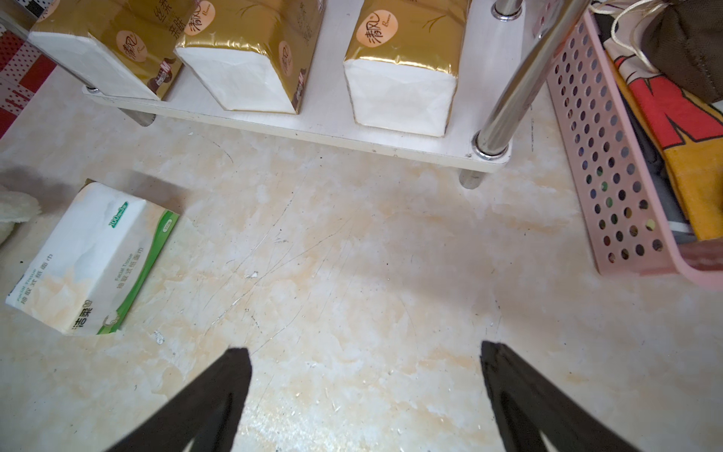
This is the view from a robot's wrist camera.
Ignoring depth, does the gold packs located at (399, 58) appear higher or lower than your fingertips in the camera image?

Higher.

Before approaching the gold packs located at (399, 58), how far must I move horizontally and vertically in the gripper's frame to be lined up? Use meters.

0.023 m right; 0.105 m up.

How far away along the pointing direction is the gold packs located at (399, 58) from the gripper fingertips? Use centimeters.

About 14.4 cm.

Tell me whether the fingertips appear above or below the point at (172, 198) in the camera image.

Below.

